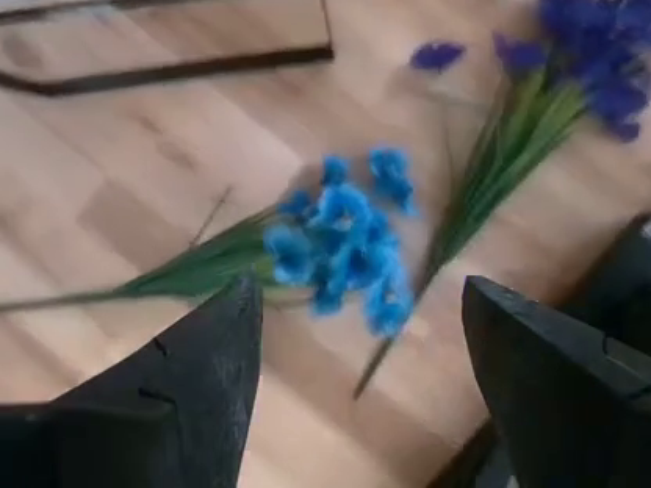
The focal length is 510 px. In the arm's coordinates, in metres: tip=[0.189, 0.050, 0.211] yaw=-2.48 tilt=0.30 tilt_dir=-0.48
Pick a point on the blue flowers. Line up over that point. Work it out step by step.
Blue flowers: pixel (345, 244)
Going straight down, the gripper lands at: (383, 216)
Gap right in the picture: about -0.020 m
Gap up in the picture: about -0.012 m
Picture right, in the arm's axes = (cos(yaw), sin(yaw)) = (cos(-2.48), sin(-2.48)) = (-0.789, -0.614)
Picture up, in the arm's axes = (-sin(yaw), cos(yaw)) = (0.614, -0.789)
Move = gap right * picture right + gap up * picture up = -0.020 * (-0.789, -0.614) + (-0.012) * (0.614, -0.789) = (0.008, 0.022) m
Goal = tip + move = (0.189, 0.050) + (0.008, 0.022) = (0.197, 0.072) m
Length of the move = sqrt(0.008^2 + 0.022^2) = 0.023 m
Lined up to begin with (within 0.02 m)? 0.023 >= 0.02, so no
